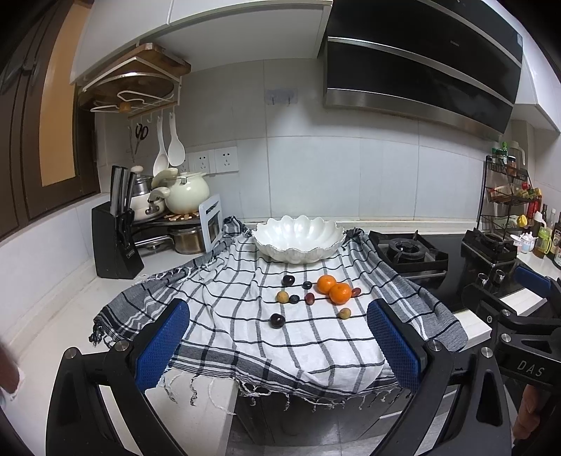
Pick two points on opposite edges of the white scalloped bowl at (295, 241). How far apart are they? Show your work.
True size ~ 27.2 cm
Opposite edges: (255, 240), (343, 238)
Size in pixels = sqrt((343 - 255)**2 + (240 - 238)**2) = 88 px
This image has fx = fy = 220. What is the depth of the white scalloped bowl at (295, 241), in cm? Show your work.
Depth = focal length * true size / size in pixels = 220 * 27.2 / 88 = 68.0 cm
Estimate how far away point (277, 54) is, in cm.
53.5
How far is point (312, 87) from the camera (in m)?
0.613
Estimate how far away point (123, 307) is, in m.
0.414
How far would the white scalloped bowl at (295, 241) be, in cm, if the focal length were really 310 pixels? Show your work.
Depth = focal length * true size / size in pixels = 310 * 27.2 / 88 = 95.8 cm
